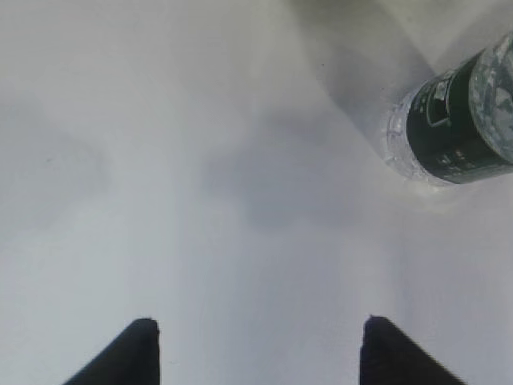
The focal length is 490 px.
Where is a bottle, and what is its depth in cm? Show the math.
Pixel: (493, 117)
Edges: (473, 57), (499, 174)
Apparent size = √((499 - 473)² + (174 - 57)²) = 120 px
Actual size ≈ 5.1 cm
Depth = focal length × actual size / apparent size = 490 × 5.1 / 120 = 20.8 cm
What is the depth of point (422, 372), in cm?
9.2
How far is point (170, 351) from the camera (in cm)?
25.0
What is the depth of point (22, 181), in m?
0.238
